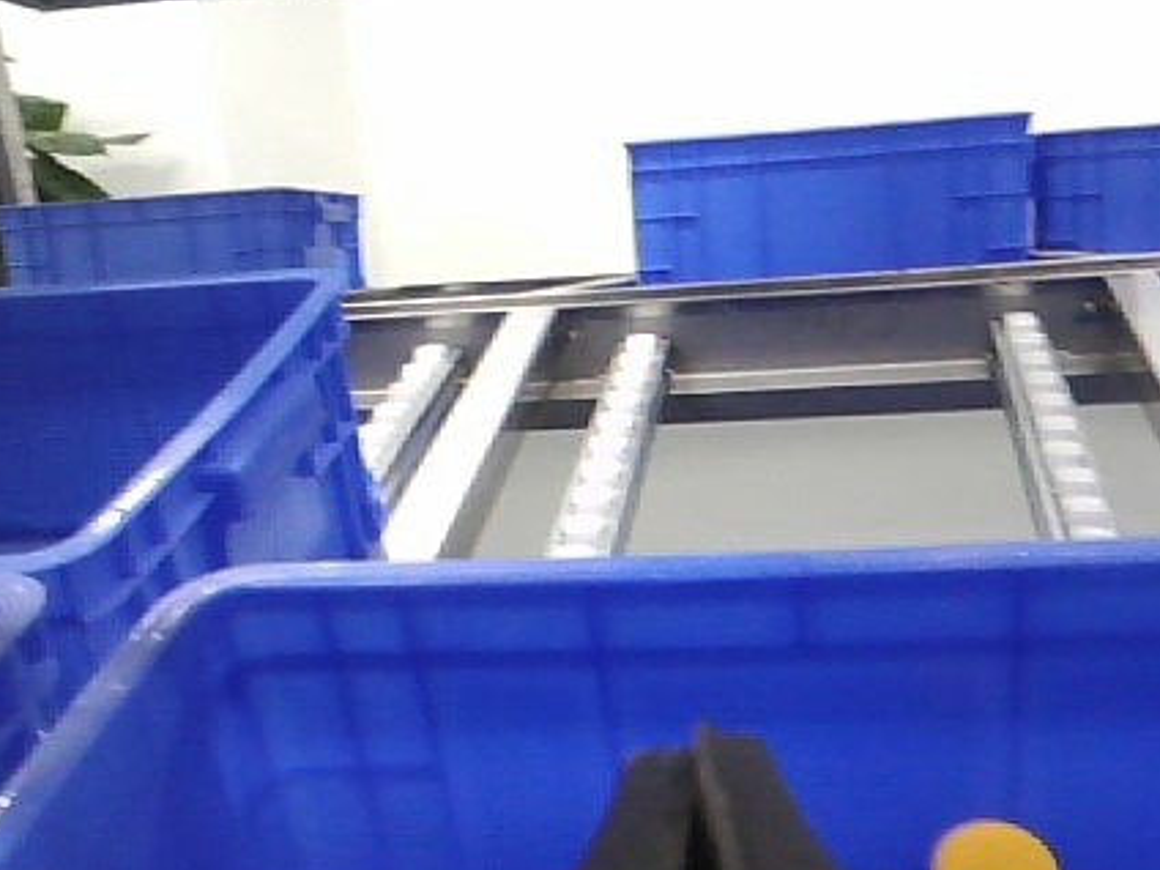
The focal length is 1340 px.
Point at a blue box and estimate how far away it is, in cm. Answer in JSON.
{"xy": [926, 192], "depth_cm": 144.5}
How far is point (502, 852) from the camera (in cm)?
50.6
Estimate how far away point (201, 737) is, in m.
0.452
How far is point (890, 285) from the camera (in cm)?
109.7
